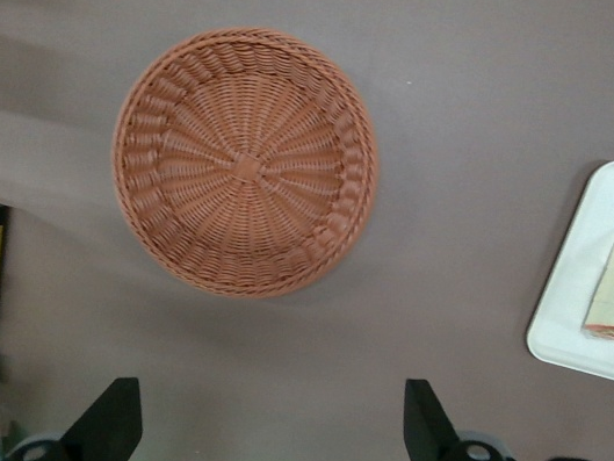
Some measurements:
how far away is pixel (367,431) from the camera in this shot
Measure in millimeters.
Maybe 605 millimeters.
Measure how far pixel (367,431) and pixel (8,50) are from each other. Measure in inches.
25.8 inches
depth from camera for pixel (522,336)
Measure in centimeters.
Roughly 57.6 centimeters from the viewpoint.
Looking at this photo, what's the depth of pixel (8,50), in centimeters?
Close to 53.3 centimeters.
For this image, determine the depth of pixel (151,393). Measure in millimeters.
Estimated at 604 millimeters.
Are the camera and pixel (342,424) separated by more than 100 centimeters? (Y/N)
N
